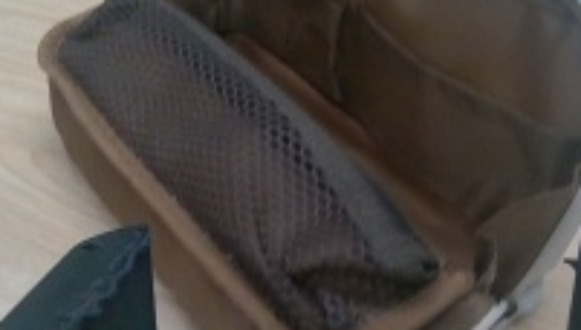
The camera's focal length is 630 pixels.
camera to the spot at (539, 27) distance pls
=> approx. 19.1 cm
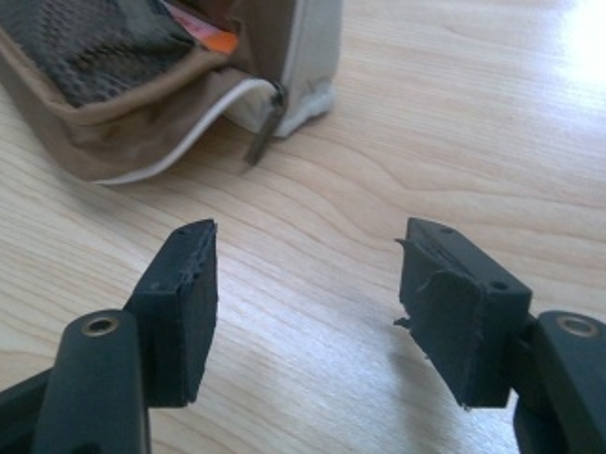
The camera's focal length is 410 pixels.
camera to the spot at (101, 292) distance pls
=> approx. 14.3 cm
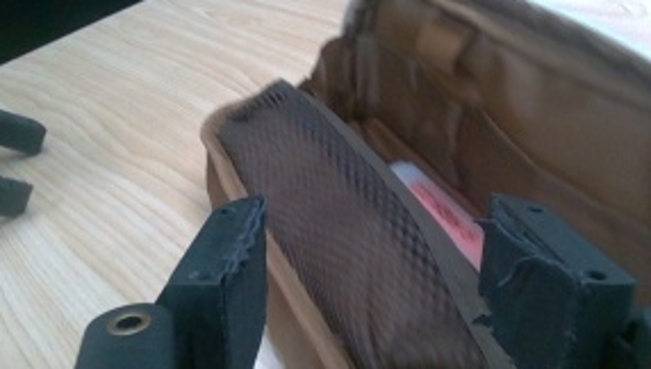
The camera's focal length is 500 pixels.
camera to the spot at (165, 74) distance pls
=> approx. 42.1 cm
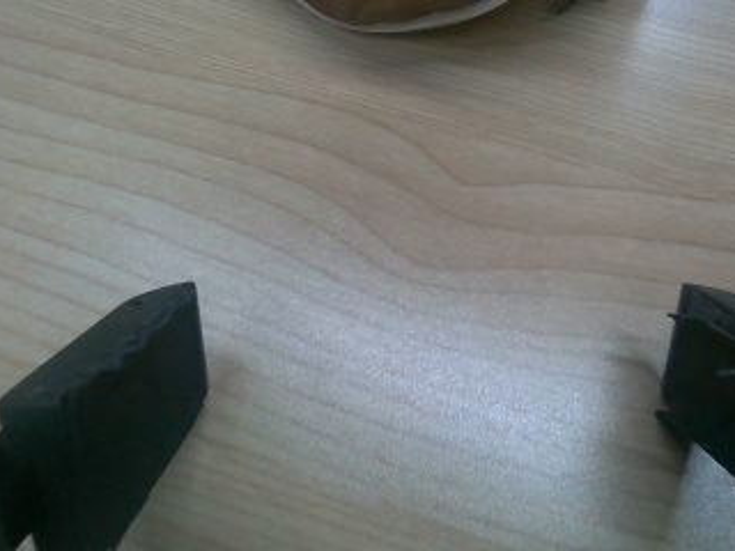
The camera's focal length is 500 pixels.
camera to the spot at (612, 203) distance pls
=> approx. 11.6 cm
